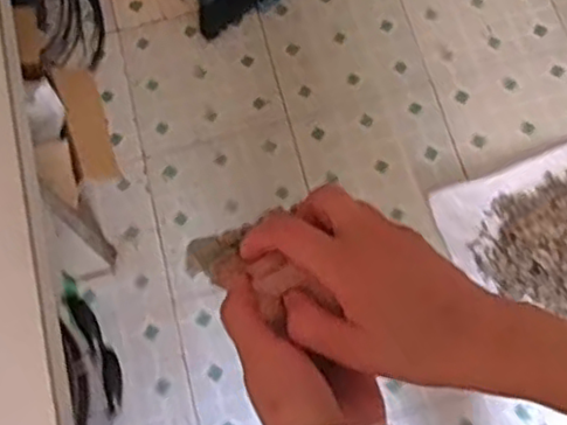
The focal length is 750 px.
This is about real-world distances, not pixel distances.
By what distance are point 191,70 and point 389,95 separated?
41.7 cm

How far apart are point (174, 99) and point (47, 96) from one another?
47.7 centimetres

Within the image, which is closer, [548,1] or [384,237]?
[384,237]

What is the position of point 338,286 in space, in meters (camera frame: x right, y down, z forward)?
(0.028, 0.038, 0.390)

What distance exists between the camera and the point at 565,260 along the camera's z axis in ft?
4.581

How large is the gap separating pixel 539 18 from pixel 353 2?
1.294 feet

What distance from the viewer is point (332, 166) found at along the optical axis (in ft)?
4.853

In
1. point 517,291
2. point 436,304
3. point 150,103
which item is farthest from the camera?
point 150,103

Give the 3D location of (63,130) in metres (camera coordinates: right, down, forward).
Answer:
(-0.324, -0.122, 1.116)

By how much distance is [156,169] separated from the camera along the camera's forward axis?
4.951 ft

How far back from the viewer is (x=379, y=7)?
1.592 metres

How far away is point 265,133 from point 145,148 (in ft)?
0.803

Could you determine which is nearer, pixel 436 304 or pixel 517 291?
pixel 436 304

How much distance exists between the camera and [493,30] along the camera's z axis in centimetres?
156.7

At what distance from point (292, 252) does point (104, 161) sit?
84.1cm

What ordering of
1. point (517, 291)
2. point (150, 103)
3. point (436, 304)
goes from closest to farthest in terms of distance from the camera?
point (436, 304)
point (517, 291)
point (150, 103)

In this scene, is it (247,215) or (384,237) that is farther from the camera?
(247,215)

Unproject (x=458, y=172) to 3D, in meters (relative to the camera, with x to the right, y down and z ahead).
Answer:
(0.343, -0.080, 1.466)

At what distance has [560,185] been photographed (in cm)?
144.4

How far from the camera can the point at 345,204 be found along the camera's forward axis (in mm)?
419

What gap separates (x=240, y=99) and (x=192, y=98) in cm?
9.9

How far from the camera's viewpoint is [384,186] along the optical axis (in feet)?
4.804

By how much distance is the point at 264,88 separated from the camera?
155.2cm
